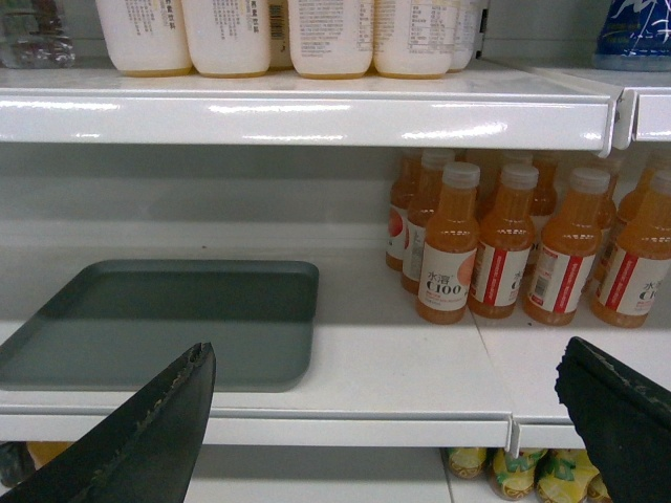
Please tell me the depth of the surface at [331, 290] as seen from the camera. Roughly is fine.
around 59 centimeters
what depth is the surface at [461, 331] at
Roughly is fine.
around 52 centimeters
From this vantage point, how far off is the surface at [389, 48]? Roughly is fine.
around 31 centimeters
Could you work out the distance between the surface at [370, 61] and the surface at [461, 331]? Roughly is fine.
around 34 centimeters
